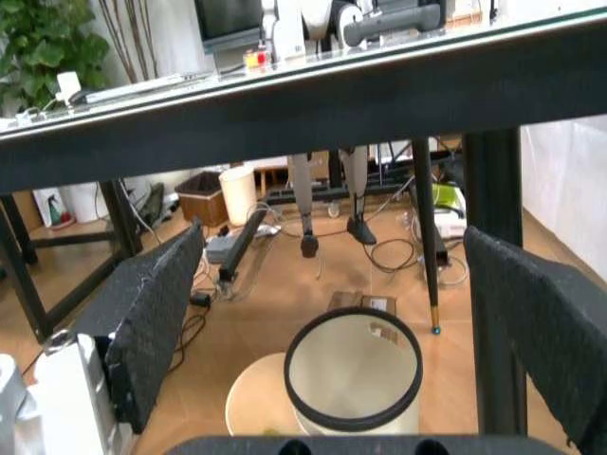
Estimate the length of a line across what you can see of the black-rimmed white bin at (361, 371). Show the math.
Physical span ≈ 21.3 cm
Endpoints: (285, 371), (422, 371)
Apparent span = 422 - 285 = 137 px
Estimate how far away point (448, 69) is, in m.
0.18
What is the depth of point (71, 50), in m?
2.38
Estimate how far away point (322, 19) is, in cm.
102.0
